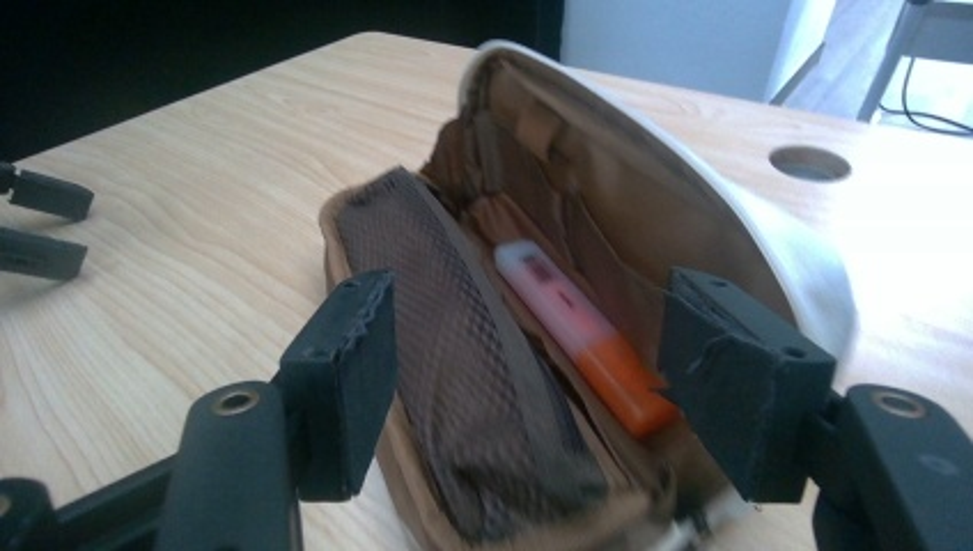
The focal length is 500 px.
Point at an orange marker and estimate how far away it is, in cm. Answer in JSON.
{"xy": [602, 354], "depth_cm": 20.8}
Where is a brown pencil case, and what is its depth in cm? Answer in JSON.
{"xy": [517, 471], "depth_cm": 15.6}
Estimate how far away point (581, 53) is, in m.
1.823
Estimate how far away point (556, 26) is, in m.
1.759
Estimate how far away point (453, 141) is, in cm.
27.5
